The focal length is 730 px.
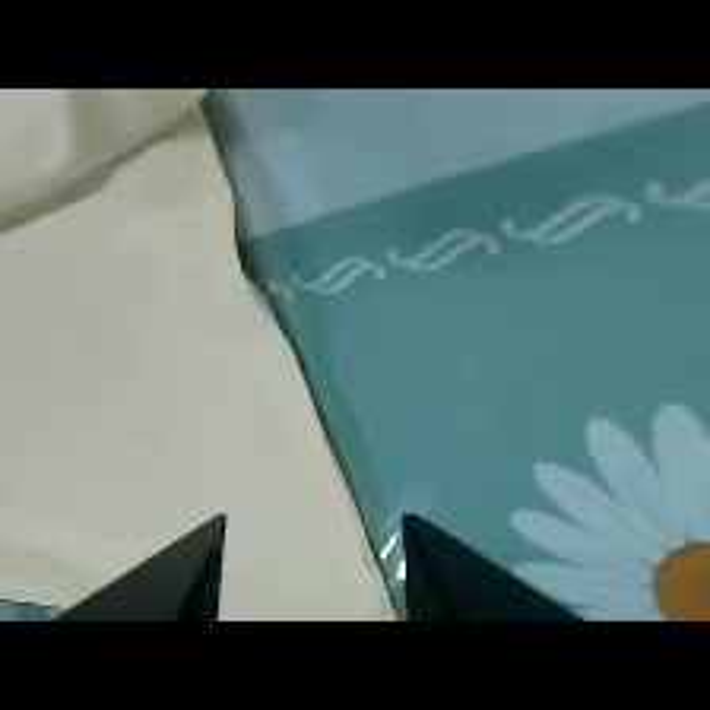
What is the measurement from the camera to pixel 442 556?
6.44 inches

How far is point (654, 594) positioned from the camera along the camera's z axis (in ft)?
0.737

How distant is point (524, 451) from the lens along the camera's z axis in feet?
0.738

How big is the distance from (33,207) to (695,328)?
23.6 centimetres

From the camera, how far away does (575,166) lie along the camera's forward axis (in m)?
0.180

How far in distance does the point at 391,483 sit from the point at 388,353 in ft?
0.168

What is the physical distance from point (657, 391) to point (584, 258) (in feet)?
0.136

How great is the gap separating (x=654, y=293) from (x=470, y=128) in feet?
0.207

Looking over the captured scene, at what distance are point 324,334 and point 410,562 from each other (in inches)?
3.51

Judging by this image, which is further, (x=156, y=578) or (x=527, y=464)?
(x=527, y=464)

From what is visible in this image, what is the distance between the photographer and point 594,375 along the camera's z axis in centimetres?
20.2

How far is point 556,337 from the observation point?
0.203 meters

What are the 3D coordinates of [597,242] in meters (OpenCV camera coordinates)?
(0.074, -0.039, 0.186)

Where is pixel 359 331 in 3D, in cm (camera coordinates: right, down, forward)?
(1.7, -2.1, 23.7)

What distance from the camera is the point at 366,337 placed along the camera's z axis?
0.237 meters

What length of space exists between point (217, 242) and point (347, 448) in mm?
86

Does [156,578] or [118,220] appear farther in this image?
[118,220]

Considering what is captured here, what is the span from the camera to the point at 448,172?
197mm

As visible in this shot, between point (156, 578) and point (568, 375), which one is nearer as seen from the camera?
point (156, 578)

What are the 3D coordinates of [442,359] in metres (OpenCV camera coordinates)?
(0.041, -0.011, 0.225)

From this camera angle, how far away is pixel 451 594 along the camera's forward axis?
151 millimetres
